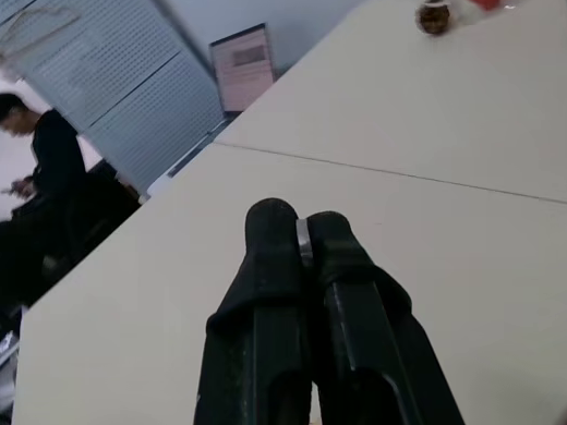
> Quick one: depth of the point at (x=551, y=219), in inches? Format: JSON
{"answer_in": 9.8}
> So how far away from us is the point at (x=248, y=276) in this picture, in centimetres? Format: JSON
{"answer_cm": 7.2}
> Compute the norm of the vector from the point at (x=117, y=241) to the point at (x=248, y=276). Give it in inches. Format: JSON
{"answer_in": 24.2}
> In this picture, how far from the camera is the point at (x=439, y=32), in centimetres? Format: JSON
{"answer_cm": 51.2}
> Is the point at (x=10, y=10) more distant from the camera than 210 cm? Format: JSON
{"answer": false}
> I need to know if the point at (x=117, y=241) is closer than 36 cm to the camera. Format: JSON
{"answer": false}
